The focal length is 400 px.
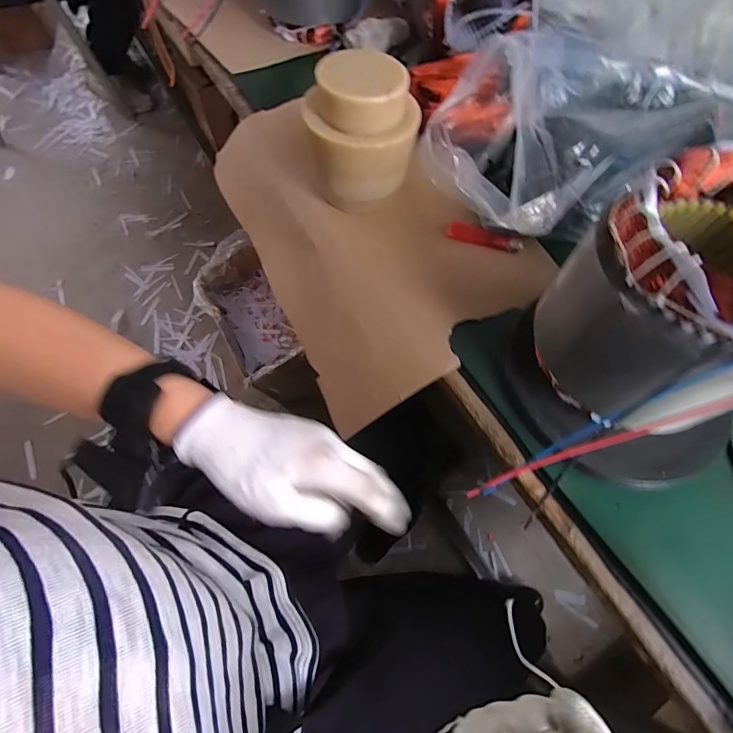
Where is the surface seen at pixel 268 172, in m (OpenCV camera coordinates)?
(-0.136, -0.267, 0.557)

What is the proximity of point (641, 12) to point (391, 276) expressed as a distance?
548 millimetres

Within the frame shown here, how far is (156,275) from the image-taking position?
143.2 cm

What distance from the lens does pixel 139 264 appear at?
144.0 cm

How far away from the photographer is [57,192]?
1732 millimetres

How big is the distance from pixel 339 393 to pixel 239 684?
0.982 feet

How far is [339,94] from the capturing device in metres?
0.362

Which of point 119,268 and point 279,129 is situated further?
point 119,268

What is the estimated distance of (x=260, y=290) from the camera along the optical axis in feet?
3.839

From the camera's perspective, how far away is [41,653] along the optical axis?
0.510 ft

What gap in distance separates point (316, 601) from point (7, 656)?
0.280m

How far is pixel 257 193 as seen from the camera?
0.576 metres

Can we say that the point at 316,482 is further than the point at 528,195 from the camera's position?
No

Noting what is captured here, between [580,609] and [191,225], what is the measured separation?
1771 millimetres

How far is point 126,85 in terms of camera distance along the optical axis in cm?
189.5

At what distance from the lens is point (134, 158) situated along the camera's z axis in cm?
176.1

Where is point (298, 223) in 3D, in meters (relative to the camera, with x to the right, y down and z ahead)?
(-0.088, -0.185, 0.523)

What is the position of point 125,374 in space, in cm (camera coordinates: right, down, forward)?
(-15.8, 0.5, 26.4)

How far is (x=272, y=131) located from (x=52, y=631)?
567 mm

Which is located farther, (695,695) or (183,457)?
(695,695)

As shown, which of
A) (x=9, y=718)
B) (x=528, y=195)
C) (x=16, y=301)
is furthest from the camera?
(x=528, y=195)

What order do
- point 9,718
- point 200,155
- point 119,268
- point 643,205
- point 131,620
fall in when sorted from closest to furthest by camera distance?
1. point 9,718
2. point 131,620
3. point 643,205
4. point 119,268
5. point 200,155

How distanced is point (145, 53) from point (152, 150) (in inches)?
26.83
